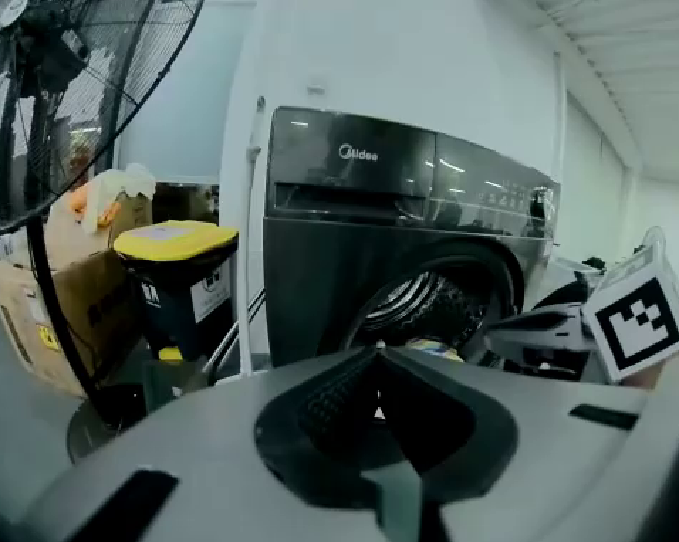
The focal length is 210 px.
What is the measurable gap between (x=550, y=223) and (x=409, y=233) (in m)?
0.361

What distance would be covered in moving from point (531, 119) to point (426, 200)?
1728 millimetres

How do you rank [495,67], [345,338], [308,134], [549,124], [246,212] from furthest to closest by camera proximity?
[549,124]
[495,67]
[246,212]
[345,338]
[308,134]

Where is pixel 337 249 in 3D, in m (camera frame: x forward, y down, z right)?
(0.263, -0.027, -0.003)

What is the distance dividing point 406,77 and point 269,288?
1173 mm

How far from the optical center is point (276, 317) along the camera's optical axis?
292 mm

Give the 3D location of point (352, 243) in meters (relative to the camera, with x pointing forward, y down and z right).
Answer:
(0.262, -0.034, 0.016)

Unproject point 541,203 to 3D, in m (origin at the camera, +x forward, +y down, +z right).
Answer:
(0.284, -0.118, 0.378)

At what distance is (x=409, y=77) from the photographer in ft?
2.546

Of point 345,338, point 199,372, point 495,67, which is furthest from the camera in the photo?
point 495,67

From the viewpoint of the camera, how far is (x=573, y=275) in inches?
34.28

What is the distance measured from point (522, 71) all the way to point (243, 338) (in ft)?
7.210

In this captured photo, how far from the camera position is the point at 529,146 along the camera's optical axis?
1013mm

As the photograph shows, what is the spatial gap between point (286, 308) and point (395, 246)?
166mm

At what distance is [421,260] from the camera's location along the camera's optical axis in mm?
287

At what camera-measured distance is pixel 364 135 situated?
21.9cm

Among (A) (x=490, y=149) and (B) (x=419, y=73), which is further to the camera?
(B) (x=419, y=73)

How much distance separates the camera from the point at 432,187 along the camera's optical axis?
24.6 centimetres

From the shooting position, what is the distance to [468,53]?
2.371ft

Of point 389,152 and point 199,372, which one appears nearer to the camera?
point 389,152

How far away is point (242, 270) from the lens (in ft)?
1.742

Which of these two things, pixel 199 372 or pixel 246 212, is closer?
pixel 246 212

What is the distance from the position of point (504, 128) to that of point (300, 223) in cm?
154.5
